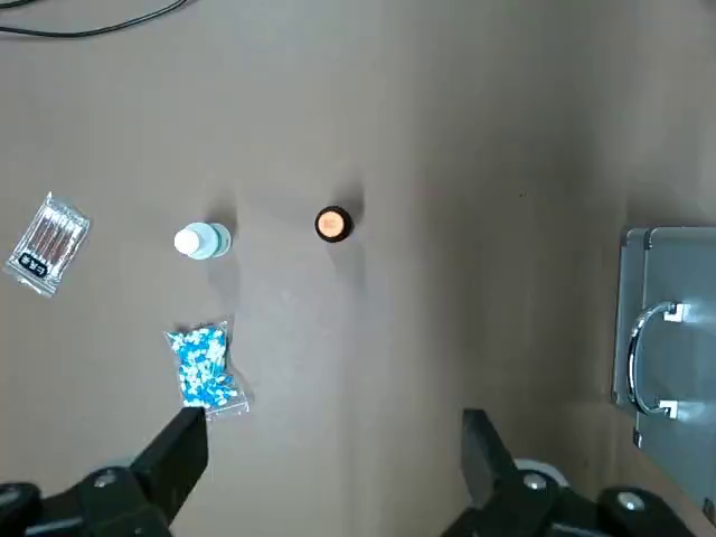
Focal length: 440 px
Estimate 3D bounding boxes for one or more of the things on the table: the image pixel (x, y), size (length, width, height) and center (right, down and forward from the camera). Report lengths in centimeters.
- black cylindrical container: [333, 224], [4.2, 4.1, 9.2], [-2.7, -5.5, 55.4] cm
- white bottle: [197, 241], [4.2, 3.7, 10.1], [-19.4, -3.5, 55.7] cm

